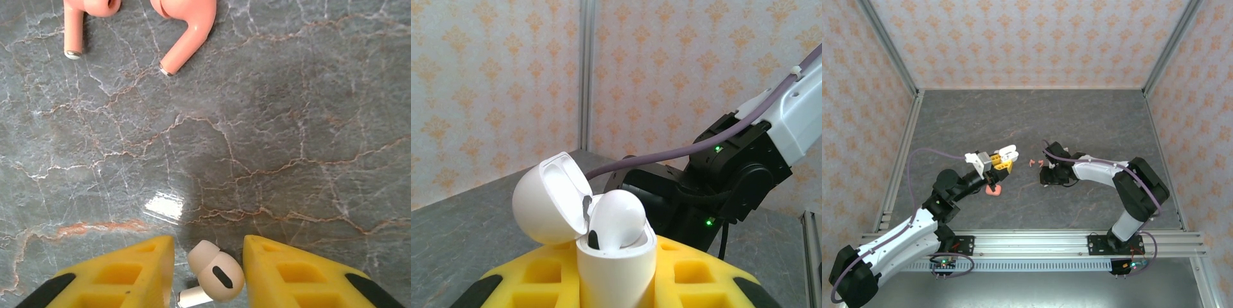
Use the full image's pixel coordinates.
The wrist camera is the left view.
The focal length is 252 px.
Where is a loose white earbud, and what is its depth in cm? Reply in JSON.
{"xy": [216, 276], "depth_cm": 8.6}
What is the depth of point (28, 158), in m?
0.120
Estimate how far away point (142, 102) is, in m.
0.095
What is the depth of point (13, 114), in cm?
11.7
